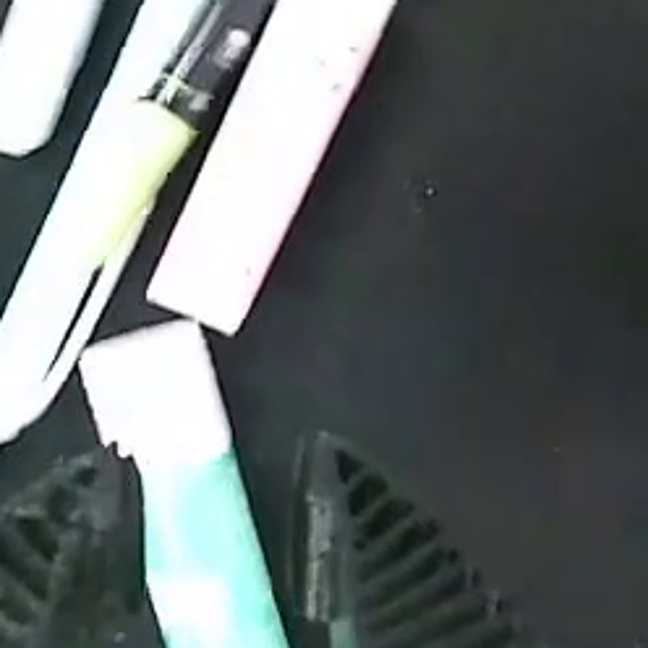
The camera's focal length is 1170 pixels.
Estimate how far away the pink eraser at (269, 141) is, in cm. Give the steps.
Actual span ≈ 1.7 cm
Edges: (224, 120), (319, 164)
Span in pixels = √((319 − 224)² + (164 − 120)²) = 105 px
Depth = focal length × actual span / span in pixels = 1170 × 1.7 / 105 = 18.9 cm
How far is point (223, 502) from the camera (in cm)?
19.3
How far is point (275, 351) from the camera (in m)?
0.201
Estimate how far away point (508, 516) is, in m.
0.203
